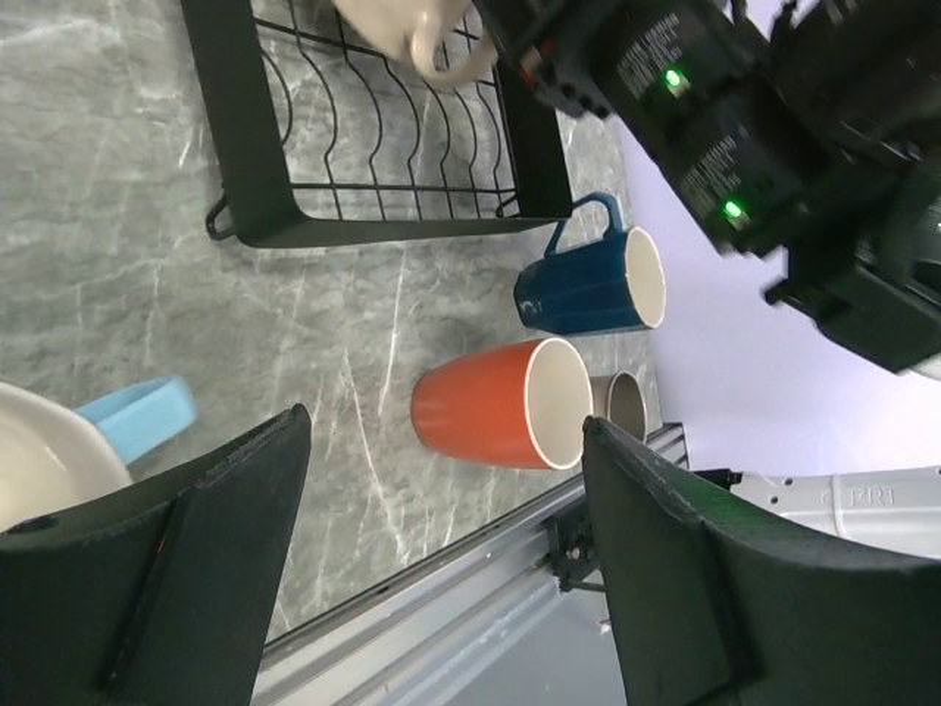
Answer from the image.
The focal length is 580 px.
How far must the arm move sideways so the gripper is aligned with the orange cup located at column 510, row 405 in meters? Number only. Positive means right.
+0.029
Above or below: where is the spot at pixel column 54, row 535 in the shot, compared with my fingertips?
below
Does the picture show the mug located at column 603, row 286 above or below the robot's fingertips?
above
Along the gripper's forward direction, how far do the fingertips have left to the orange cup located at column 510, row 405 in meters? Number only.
0.110
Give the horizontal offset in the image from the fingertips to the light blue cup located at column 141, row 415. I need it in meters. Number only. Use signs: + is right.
-0.091
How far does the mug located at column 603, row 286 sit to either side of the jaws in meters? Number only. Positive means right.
+0.109
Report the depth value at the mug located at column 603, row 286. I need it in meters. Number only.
0.452
